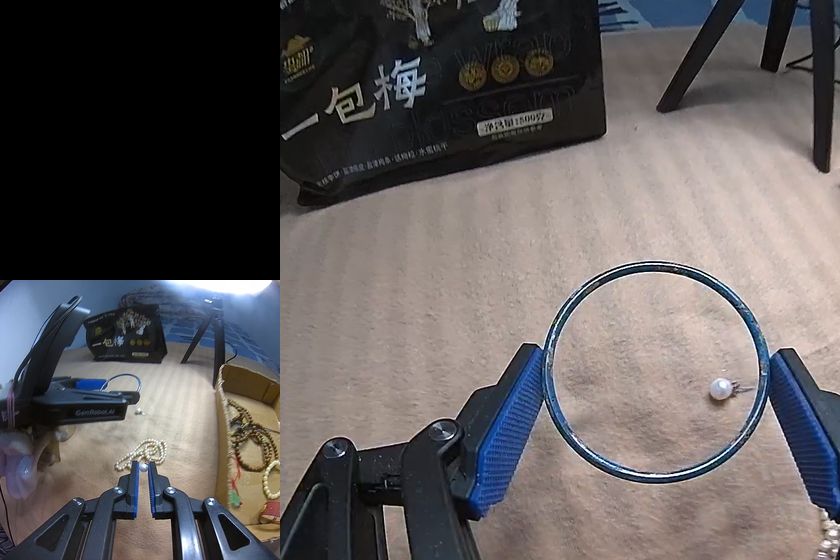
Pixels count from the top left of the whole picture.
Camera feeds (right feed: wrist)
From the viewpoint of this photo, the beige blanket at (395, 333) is 7.3 inches away.
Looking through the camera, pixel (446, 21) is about 7.2 inches away.
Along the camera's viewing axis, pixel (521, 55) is 7.8 inches out.
